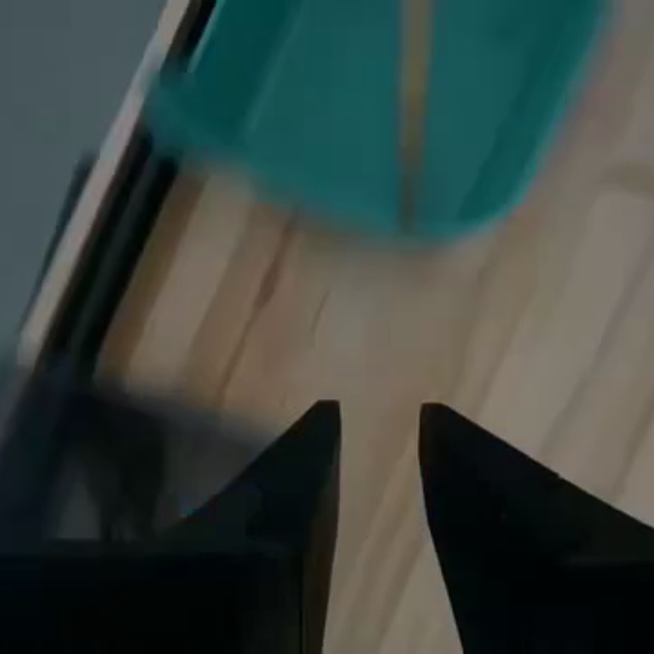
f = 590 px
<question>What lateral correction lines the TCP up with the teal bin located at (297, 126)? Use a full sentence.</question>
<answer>The left-right offset of the teal bin located at (297, 126) with respect to the end effector is 3 cm to the left.</answer>
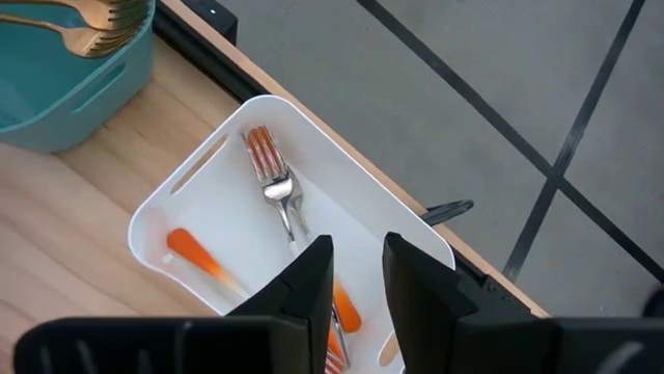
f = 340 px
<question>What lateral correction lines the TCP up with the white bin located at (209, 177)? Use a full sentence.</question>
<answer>The left-right offset of the white bin located at (209, 177) with respect to the end effector is 11 cm to the left.</answer>
